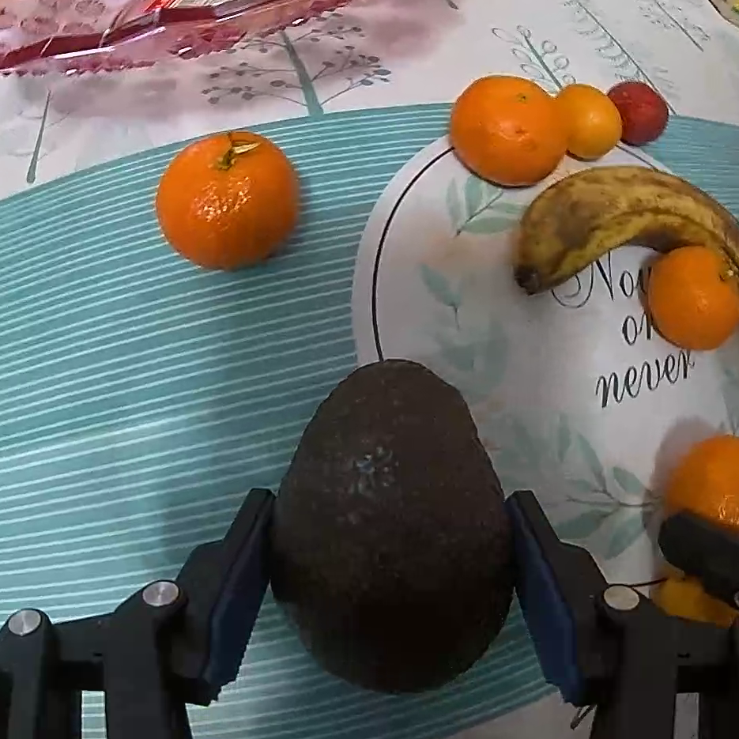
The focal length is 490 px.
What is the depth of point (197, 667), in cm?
6.2
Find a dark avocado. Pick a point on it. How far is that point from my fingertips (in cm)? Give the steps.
Where the fingertips would meet: at (383, 506), depth ~ 13.1 cm
Dark avocado: at (394, 573), depth ~ 8.5 cm
Ahead = object depth - fingertip depth = 8.5 - 13.1 = -4.6 cm
Right of the fingertips ~ 0.2 cm
Down from the fingertips ~ 0.1 cm
Total distance = sqrt(ahead**2 + right**2 + down**2) = sqrt((-4.6)**2 + 0.2**2 + 0.1**2) = 4.6 cm
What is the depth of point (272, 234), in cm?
13.8
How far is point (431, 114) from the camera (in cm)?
18.6
